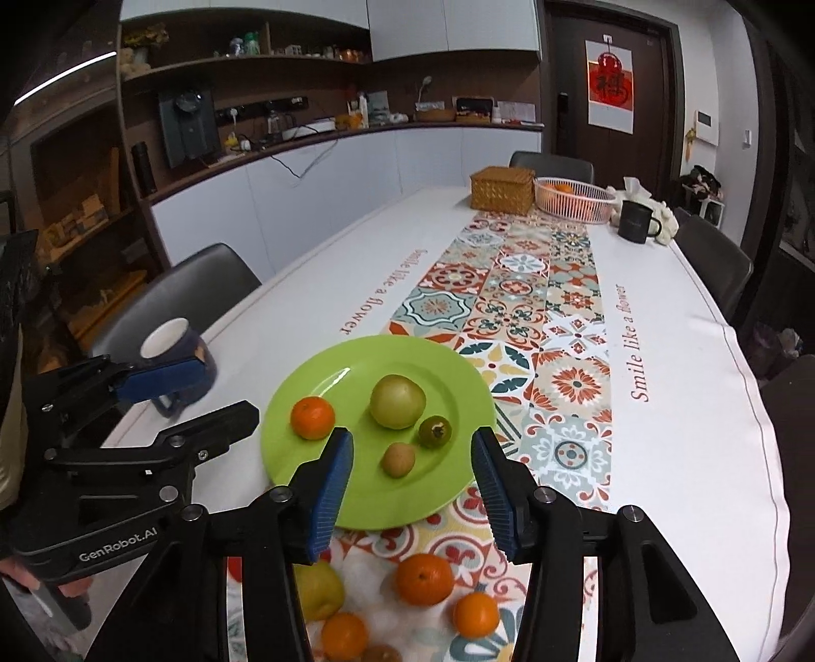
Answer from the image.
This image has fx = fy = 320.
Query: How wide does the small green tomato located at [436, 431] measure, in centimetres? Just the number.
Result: 2.7
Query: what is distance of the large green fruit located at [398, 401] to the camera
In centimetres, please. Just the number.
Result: 26.1
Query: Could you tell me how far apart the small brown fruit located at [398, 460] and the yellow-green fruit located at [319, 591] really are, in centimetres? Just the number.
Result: 12.1
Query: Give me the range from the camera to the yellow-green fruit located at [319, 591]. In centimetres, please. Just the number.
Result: 14.9
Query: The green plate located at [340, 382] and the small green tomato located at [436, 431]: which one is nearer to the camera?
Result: small green tomato
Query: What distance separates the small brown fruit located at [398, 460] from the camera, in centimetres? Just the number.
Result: 24.0
